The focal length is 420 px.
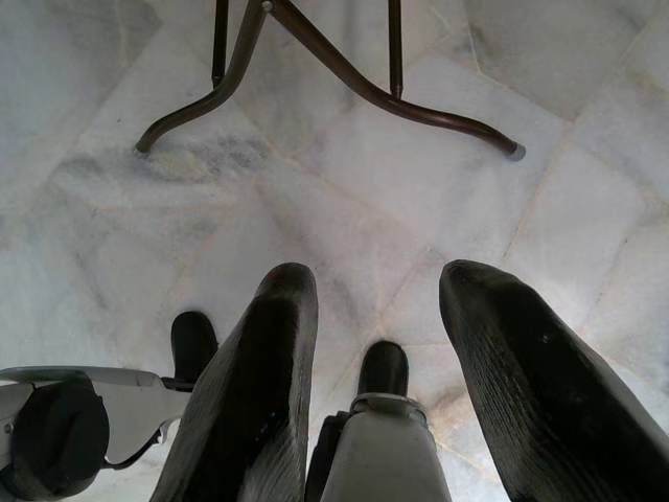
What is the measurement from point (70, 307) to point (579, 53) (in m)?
0.954

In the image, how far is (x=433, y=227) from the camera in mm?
669

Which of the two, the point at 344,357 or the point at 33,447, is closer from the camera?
the point at 33,447

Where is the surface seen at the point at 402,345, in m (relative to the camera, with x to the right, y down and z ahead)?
(0.103, 0.148, 0.642)

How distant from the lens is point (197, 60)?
0.766 m

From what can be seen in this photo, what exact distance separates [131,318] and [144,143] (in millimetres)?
290

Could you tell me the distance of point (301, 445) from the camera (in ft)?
0.231

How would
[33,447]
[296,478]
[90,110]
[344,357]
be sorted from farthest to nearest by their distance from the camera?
[90,110] > [344,357] > [33,447] > [296,478]

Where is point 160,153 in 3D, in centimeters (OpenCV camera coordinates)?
(-30.8, -16.8, 74.1)

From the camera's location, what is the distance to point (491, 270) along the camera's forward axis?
8.7 cm

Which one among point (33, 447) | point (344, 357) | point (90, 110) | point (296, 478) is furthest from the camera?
point (90, 110)

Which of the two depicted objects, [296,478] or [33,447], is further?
[33,447]

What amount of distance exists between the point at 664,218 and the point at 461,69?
15.39 inches

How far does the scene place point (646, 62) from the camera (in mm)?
685

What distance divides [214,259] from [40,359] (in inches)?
13.33

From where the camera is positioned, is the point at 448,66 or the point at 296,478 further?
the point at 448,66

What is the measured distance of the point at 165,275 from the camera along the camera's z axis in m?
0.702

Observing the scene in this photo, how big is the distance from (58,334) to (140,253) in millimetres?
192

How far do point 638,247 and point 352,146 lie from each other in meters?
0.467

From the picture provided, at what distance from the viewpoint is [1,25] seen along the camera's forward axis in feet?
2.827

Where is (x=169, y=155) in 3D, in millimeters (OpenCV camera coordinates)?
(-290, -163, 739)

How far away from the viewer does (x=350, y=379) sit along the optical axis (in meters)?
0.641

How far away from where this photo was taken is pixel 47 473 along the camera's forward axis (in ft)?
0.980
